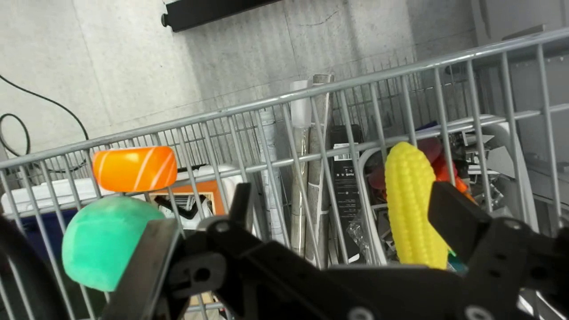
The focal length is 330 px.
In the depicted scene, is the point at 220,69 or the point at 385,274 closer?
the point at 385,274

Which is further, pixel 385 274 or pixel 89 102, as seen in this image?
pixel 89 102

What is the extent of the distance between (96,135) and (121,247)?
999 mm

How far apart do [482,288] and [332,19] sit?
93.7 centimetres

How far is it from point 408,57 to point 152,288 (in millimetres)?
954

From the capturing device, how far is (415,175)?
0.648ft

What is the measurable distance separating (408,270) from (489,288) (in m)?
0.022

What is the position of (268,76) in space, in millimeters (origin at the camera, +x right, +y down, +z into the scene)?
(-47, -244, 947)

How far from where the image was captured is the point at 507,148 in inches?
24.57

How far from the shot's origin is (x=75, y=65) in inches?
39.79

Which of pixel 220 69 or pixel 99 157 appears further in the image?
pixel 220 69

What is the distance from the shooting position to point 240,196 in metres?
0.136

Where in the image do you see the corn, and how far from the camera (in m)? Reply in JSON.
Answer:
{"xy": [409, 204], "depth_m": 0.201}

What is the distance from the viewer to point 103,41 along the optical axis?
3.221ft

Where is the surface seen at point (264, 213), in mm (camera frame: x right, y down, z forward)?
(-52, 137, 843)

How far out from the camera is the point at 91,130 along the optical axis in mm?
1054

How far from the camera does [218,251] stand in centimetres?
11.0

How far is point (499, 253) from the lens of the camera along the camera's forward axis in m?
0.094
